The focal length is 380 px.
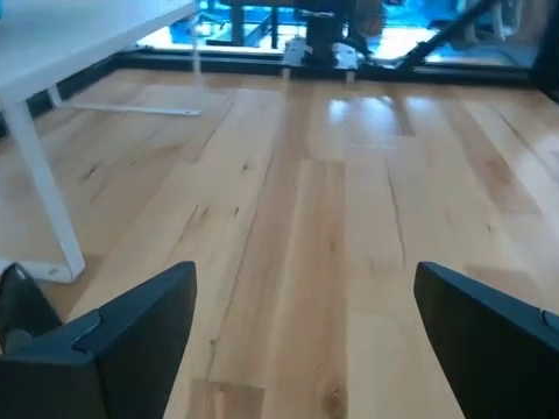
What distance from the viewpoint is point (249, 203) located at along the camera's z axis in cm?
34.2

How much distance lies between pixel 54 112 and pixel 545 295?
0.585m

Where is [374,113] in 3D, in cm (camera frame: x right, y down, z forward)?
(13.1, -13.2, 52.1)

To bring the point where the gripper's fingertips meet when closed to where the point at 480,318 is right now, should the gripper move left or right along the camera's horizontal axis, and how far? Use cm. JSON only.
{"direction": "right", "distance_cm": 3.2}

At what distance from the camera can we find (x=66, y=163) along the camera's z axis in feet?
1.305

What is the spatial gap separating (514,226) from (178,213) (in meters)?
0.288

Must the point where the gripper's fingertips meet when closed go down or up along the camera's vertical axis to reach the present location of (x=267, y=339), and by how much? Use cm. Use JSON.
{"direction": "down", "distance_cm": 5.8}

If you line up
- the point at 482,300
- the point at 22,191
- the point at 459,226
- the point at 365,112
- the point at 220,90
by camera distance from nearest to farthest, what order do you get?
the point at 482,300 < the point at 459,226 < the point at 22,191 < the point at 365,112 < the point at 220,90

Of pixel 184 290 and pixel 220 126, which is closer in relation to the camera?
pixel 184 290

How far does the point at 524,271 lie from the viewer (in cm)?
27.6

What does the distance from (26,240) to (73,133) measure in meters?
0.206

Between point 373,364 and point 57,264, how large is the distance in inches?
8.93

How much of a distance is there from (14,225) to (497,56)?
757mm

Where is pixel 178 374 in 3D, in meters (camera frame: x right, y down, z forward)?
(-0.056, 0.091, 0.207)

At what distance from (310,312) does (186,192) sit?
17.5cm

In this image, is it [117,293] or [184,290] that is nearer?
[184,290]

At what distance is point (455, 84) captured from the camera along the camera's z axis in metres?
0.631

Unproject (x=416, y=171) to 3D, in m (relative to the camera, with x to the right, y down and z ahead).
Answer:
(0.142, -0.039, 0.392)

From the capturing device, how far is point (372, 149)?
43.4cm

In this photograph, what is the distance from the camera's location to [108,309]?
7.3cm

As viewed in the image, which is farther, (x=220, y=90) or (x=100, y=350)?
(x=220, y=90)

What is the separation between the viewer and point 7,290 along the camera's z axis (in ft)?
0.776

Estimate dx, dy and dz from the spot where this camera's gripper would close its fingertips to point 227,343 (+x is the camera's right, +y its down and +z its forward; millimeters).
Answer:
(-41, 60, 114)

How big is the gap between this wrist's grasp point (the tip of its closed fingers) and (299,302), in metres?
0.147

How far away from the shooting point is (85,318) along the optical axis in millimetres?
69

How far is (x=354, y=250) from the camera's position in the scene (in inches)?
11.52

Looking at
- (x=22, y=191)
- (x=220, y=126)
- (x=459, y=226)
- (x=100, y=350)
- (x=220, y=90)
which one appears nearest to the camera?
(x=100, y=350)
